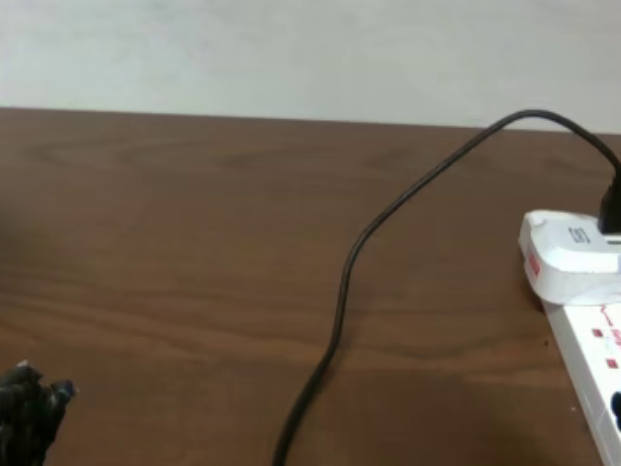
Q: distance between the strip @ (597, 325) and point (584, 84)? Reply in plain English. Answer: Roughly 347 mm.
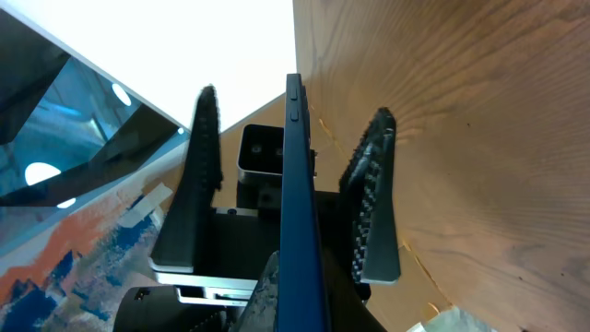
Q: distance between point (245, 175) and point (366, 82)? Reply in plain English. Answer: Roughly 367 mm.
